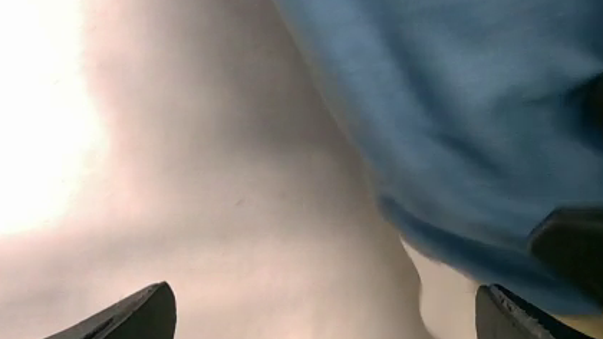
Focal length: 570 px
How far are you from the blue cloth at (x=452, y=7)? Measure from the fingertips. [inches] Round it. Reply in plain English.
The fingertips are 3 inches from the blue cloth.
